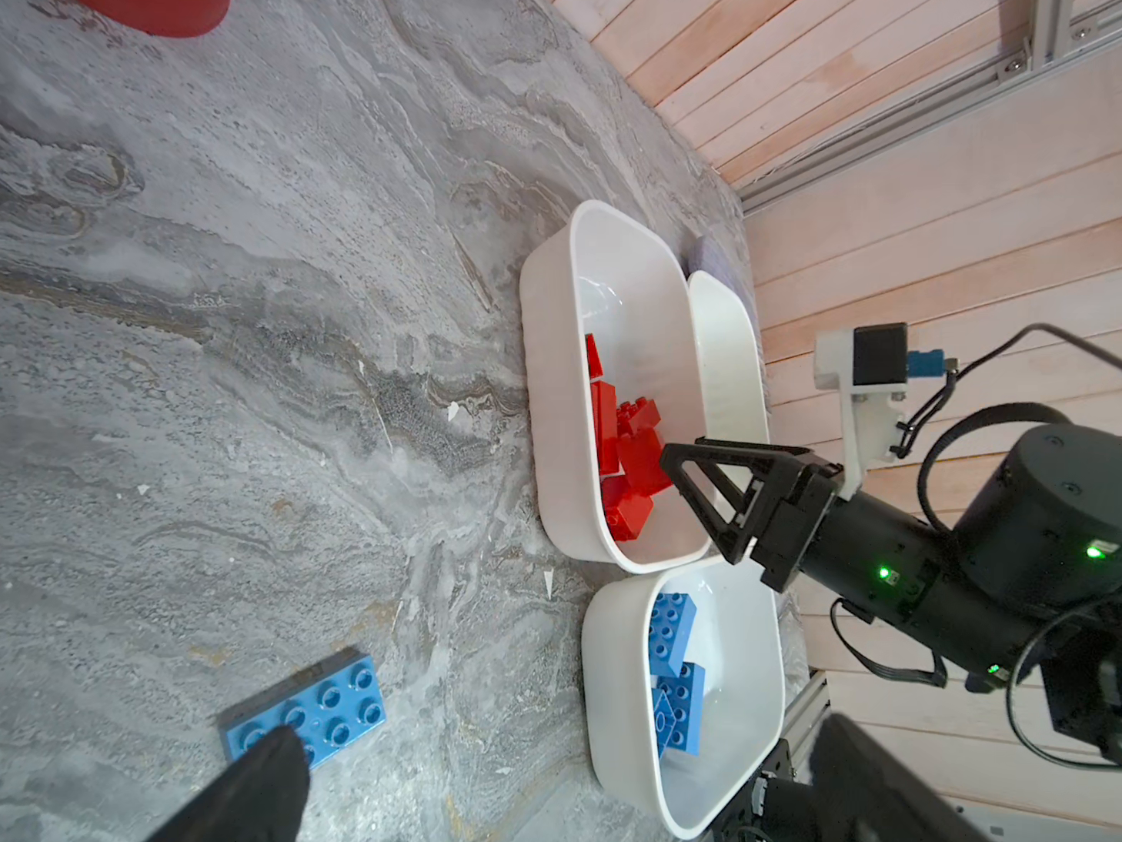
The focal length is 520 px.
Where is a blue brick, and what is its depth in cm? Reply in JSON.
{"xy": [334, 709], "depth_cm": 23.1}
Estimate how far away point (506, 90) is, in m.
0.411
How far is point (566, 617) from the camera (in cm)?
37.5
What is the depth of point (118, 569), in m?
0.192
